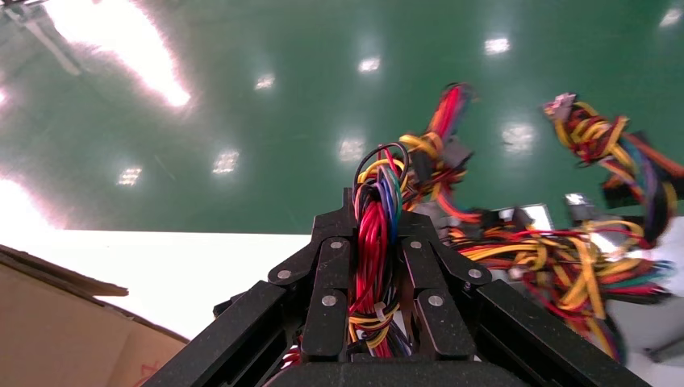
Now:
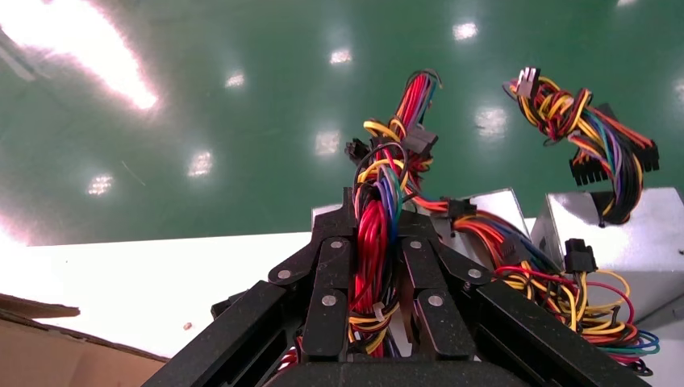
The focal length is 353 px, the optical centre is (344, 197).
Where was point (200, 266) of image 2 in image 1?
[229, 261]
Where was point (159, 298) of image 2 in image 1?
[189, 289]
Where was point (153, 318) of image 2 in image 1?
[183, 307]
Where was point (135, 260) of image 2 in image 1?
[168, 251]
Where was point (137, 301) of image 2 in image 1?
[168, 289]
